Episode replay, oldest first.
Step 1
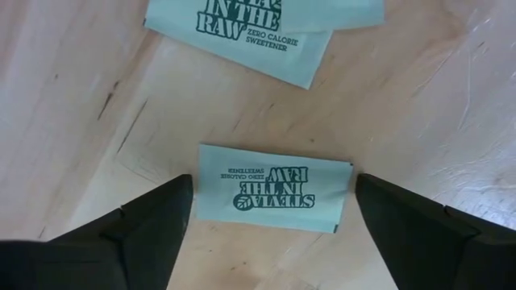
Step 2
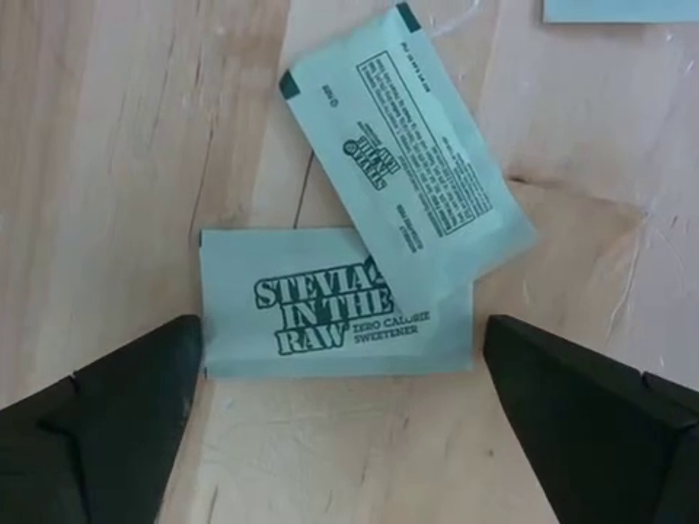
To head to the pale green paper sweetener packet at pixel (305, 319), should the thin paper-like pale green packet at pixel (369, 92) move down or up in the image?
down
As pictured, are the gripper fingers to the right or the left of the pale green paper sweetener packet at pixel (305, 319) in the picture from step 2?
right
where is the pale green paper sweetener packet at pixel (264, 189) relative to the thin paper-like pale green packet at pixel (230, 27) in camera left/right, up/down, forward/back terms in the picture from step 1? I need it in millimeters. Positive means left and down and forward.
(-12, +60, +20)
